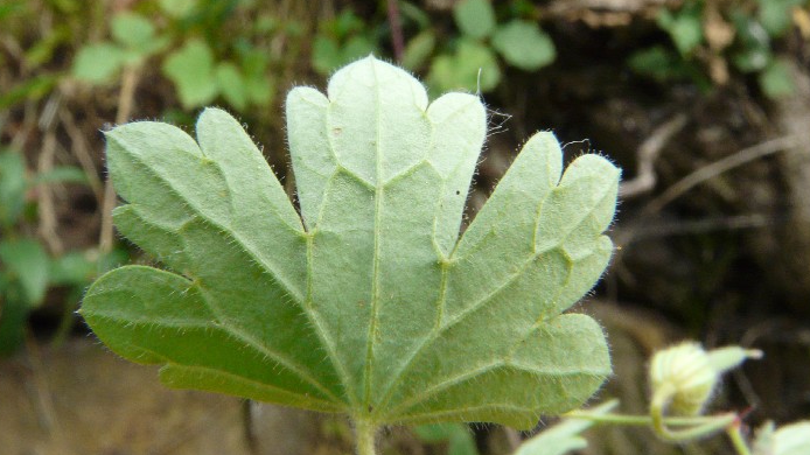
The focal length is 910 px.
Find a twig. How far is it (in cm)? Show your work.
Location: (109, 186)
Edge pixels: (104, 253), (132, 67)
Span in pixels = sqrt((132 - 104)^2 + (253 - 67)^2) = 188 px
Real span ≈ 12.2 cm
Depth = focal length * real span / span in pixels = 910 * 12.2 / 188 = 59.1 cm
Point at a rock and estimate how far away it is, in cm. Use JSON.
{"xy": [100, 429], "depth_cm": 58.2}
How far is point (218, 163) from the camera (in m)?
0.249
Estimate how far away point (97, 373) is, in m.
0.591
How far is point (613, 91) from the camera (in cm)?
59.9
